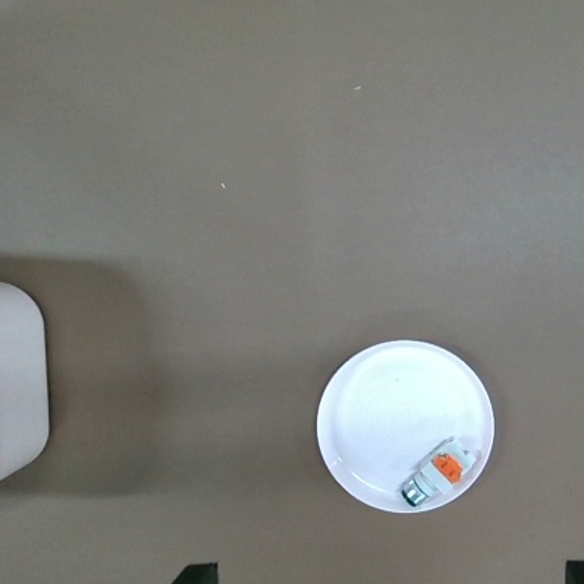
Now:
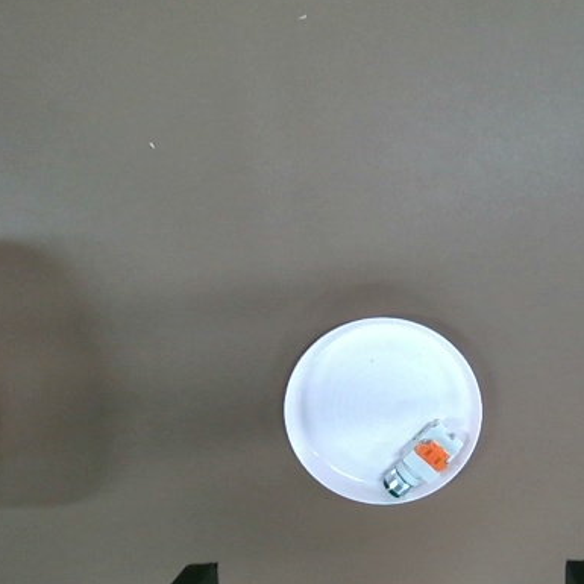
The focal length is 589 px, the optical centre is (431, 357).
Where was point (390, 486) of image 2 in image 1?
[408, 495]
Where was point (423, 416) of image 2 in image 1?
[441, 433]
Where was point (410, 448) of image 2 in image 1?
[427, 460]
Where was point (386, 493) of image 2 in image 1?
[403, 502]
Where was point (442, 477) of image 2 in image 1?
[455, 489]
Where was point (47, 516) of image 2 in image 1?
[96, 508]
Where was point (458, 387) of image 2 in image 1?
[473, 407]
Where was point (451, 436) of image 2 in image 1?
[465, 451]
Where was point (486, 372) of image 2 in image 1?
[499, 396]
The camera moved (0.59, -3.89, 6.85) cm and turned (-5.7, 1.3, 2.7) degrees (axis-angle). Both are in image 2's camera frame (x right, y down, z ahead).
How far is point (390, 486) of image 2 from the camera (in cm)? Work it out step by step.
Same point in image 1: (408, 495)
Lens distortion: small
Corrected for the turn = (408, 495) rotated by (5.7, -1.3, -2.7) degrees = (400, 436)
Parallax in y = 436 − 486 = -50 px
Pixels from centre = 436 − 357 = 79 px
Depth = (focal length × move down − pixels from centre × move ahead) / parallax = (589 × (-3.89) − 79 × 6.85) / (-50) = (-2291.21 − 541.15) / (-50) = -2832.36 / (-50) = 56.6 cm
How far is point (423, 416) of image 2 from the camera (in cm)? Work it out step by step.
Same point in image 1: (441, 433)
Lens distortion: small
Corrected for the turn = (441, 433) rotated by (5.7, -1.3, -2.7) degrees = (430, 374)
Parallax in y = 374 − 416 = -42 px
Pixels from centre = 374 − 357 = 17 px
Depth = (focal length × move down − pixels from centre × move ahead) / parallax = (589 × (-3.89) − 17 × 6.85) / (-42) = (-2291.21 − 116.45) / (-42) = -2407.66 / (-42) = 57.3 cm
